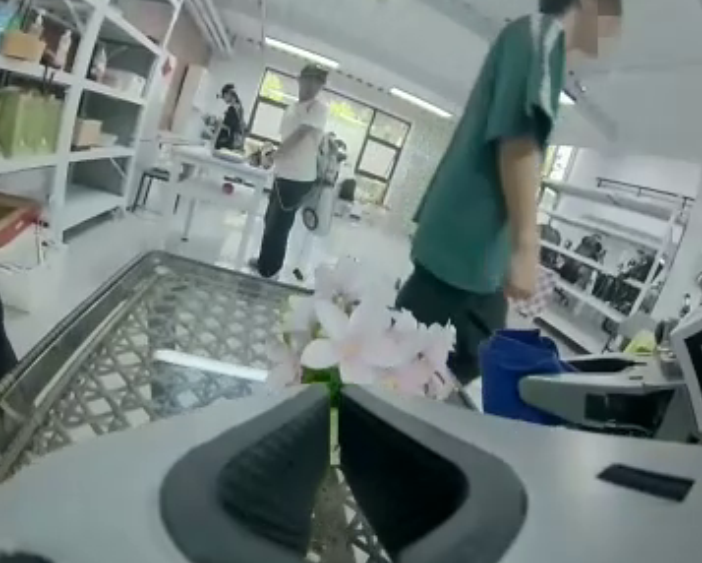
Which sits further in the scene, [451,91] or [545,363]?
[451,91]

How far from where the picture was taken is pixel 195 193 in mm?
1544

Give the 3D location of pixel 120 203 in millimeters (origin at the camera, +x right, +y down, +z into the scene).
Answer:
(-1954, -613, 2024)

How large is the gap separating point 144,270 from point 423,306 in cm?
65.3

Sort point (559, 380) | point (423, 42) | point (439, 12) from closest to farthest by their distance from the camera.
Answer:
point (559, 380), point (439, 12), point (423, 42)

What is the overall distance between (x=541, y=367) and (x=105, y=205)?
263.0cm

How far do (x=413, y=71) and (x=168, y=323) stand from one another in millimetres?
4944

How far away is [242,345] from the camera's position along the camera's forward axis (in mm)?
435

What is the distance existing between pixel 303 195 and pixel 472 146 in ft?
4.625

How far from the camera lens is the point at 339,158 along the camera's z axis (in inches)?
72.20

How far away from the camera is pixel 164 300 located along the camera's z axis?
0.440 m

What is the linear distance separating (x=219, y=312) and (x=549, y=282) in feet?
9.344

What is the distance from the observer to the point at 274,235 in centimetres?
195.1

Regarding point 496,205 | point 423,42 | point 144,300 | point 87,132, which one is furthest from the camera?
point 423,42

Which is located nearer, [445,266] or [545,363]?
[545,363]

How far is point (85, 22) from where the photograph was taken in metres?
0.798

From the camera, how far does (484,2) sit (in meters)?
1.879

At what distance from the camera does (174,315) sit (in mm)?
423

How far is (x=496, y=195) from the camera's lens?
0.610 m

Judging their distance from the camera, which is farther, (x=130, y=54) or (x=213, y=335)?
(x=130, y=54)

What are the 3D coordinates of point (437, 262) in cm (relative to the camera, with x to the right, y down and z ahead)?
(20.9, -4.3, 70.2)

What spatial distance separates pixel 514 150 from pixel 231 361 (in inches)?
24.66

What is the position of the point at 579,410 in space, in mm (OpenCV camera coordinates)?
(164, 97, 182)
